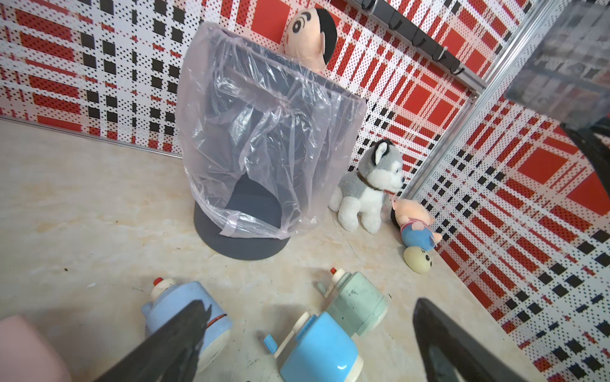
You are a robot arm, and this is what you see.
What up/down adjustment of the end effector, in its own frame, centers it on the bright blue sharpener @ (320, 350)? The gripper should go 0.16 m down.
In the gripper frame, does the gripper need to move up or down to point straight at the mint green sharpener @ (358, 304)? Move down.
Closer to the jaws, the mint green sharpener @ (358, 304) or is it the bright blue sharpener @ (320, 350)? The bright blue sharpener — that one's closer.
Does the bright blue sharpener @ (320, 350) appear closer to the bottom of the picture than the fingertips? Yes.
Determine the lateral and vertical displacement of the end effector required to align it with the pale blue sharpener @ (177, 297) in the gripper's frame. Shift 0.13 m to the left and 0.09 m down.
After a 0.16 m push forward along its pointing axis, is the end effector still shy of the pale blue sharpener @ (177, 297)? no
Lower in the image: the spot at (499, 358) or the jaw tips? The spot at (499, 358) is lower in the image.
